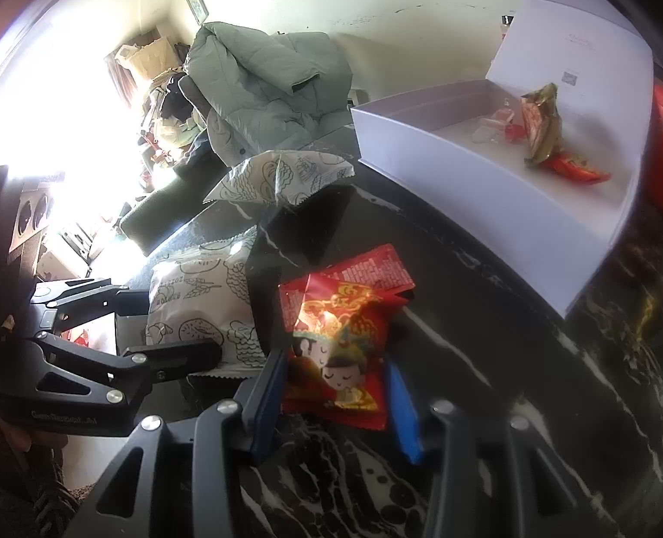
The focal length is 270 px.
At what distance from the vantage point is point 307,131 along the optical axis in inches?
28.19

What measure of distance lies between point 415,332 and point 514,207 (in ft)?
0.287

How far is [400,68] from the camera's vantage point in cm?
58.1

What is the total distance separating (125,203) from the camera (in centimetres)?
190.3

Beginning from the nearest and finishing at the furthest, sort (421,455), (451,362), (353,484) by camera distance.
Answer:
1. (421,455)
2. (353,484)
3. (451,362)

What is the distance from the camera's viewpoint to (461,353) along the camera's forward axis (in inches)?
4.66

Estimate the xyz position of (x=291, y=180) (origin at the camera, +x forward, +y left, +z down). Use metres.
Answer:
(0.178, 0.028, -0.062)

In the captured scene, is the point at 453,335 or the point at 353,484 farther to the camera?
the point at 453,335

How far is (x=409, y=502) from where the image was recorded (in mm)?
79

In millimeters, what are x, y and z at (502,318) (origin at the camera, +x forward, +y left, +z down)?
(122, -94, 26)

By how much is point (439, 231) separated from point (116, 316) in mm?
328

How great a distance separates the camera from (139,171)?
2092mm

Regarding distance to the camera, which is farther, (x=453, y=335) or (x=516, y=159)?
(x=516, y=159)

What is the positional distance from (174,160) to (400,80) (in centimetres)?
181.7

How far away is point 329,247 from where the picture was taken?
18.7 cm

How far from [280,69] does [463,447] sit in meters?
0.824

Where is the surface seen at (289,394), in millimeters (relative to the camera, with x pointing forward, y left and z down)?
(113, 20, 58)

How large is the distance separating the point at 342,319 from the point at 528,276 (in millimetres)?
115

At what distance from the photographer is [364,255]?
164mm

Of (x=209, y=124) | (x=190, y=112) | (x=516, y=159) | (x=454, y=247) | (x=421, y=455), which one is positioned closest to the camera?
(x=421, y=455)

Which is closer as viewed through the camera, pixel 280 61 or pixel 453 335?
pixel 453 335

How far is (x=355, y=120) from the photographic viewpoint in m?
0.212

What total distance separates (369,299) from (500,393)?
0.267 feet
